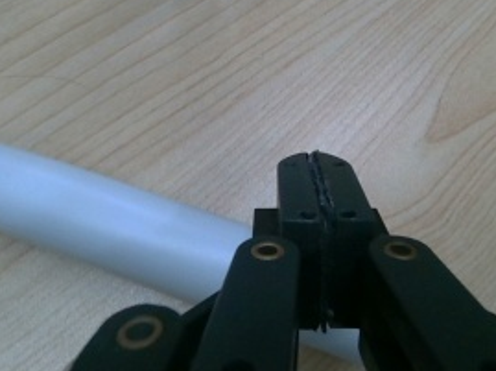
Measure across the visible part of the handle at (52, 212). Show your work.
True span ≈ 2.5 cm
Edges: (41, 244), (69, 164)
Apparent span = √((69 − 41)² + (244 − 164)²) = 85 px
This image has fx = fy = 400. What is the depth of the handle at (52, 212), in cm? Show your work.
Distance from the camera = focal length × true span / apparent span = 400 × 2.5 / 85 = 11.8 cm
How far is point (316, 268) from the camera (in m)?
0.08
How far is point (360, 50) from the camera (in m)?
0.16
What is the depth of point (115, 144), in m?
0.14
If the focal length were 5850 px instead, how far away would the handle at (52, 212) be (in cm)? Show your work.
Distance from the camera = focal length × true span / apparent span = 5850 × 2.5 / 85 = 172.1 cm
